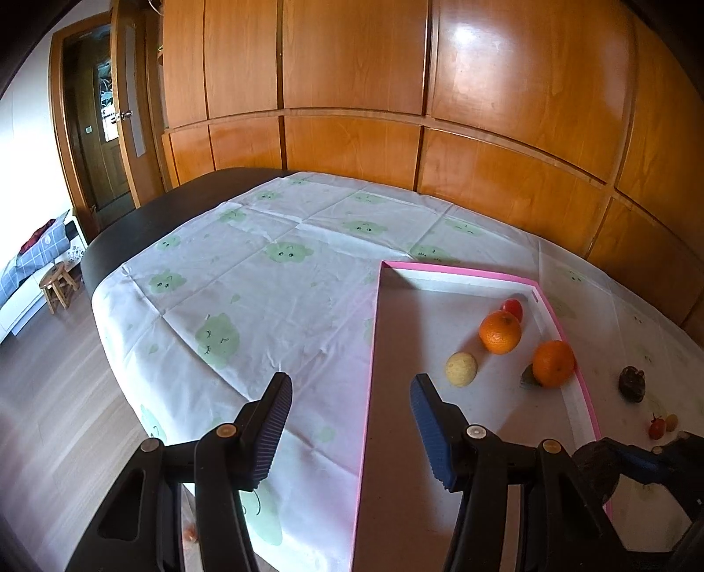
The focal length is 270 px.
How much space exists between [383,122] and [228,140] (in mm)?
545

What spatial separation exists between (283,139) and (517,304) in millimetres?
679

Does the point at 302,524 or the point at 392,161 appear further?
the point at 392,161

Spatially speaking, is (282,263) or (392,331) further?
(282,263)

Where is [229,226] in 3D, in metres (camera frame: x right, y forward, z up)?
(-0.196, 0.396, 0.130)

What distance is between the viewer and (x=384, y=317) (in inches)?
9.84

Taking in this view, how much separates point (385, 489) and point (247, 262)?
0.953 feet

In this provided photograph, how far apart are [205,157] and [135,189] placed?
0.976 metres

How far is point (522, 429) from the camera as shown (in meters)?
0.164

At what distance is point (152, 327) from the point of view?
235 mm

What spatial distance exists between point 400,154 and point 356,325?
0.422 metres

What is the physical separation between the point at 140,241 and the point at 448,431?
543 mm

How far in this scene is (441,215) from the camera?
424 millimetres

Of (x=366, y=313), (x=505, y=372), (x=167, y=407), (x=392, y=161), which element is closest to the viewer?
(x=167, y=407)

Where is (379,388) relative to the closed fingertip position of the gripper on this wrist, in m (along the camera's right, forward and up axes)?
(0.022, 0.065, -0.027)

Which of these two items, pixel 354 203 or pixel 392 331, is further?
pixel 354 203

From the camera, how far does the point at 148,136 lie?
1423 millimetres

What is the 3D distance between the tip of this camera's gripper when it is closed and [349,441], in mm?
68

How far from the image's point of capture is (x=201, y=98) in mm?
626

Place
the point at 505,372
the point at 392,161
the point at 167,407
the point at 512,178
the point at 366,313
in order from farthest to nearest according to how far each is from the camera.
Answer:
the point at 392,161
the point at 512,178
the point at 366,313
the point at 505,372
the point at 167,407

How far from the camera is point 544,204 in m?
0.383

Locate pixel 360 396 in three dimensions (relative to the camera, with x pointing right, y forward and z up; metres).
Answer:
(0.008, 0.195, -0.067)

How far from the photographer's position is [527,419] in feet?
0.560

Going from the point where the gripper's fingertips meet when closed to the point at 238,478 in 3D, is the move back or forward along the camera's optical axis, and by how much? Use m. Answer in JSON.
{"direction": "back", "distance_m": 0.071}

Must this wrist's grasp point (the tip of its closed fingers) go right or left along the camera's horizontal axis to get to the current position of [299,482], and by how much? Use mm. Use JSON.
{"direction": "left", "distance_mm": 32}

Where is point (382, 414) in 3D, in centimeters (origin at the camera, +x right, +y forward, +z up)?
(2.3, 18.1, -7.7)

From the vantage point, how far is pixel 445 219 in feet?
1.356
